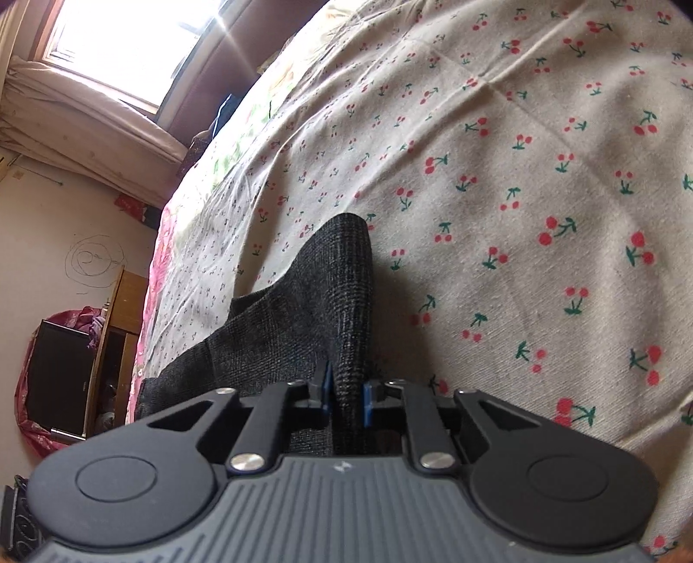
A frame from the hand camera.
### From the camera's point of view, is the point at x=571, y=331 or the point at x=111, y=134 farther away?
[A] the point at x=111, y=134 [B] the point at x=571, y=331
[A]

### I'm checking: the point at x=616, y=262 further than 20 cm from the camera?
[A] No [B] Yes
[A]

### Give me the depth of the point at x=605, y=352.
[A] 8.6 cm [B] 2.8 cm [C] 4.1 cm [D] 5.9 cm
[A]

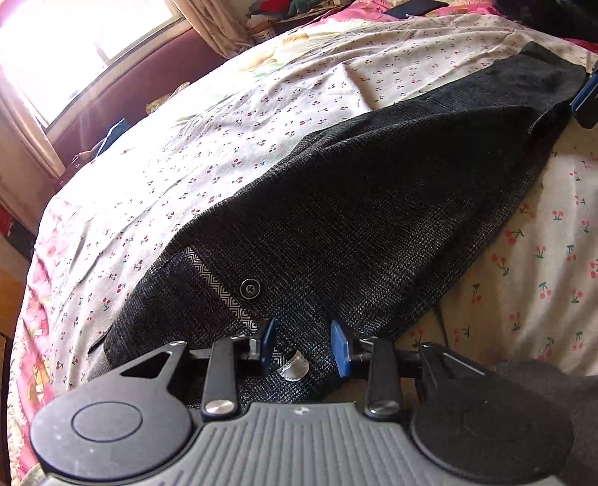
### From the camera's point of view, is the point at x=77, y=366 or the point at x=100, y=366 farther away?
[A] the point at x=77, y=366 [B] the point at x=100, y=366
[A]

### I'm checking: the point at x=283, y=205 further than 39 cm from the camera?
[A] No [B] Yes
[A]

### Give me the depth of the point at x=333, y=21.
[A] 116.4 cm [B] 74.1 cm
[B]

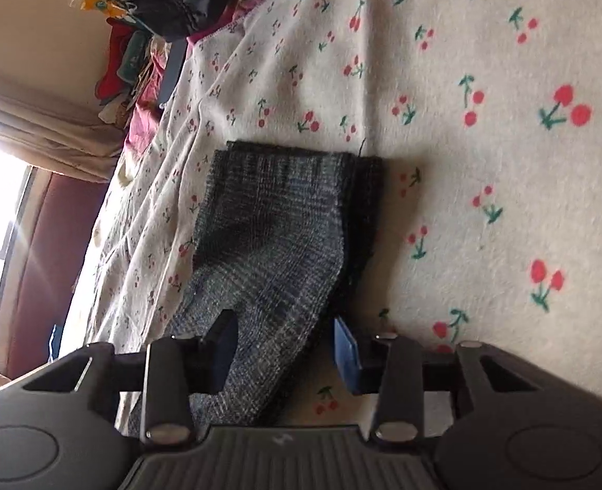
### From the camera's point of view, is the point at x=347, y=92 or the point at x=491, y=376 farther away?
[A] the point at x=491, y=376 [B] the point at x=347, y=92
[B]

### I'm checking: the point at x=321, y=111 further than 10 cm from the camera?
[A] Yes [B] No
[A]

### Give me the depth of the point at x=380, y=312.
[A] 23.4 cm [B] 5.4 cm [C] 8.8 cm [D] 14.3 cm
[D]

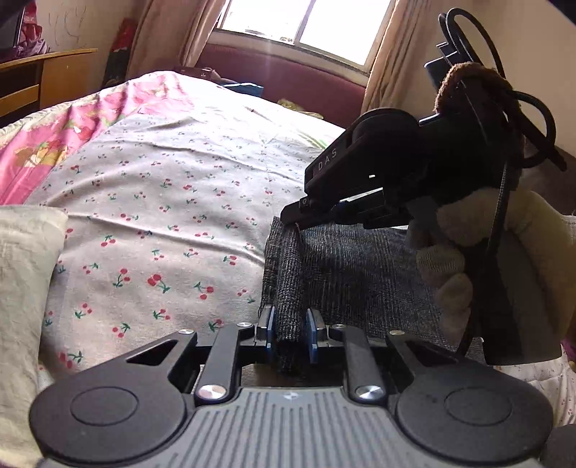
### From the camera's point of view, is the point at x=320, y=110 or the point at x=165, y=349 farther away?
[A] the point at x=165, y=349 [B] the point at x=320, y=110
[B]

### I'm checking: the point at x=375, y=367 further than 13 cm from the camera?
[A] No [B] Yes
[A]

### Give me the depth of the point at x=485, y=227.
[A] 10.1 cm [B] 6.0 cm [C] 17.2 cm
[A]

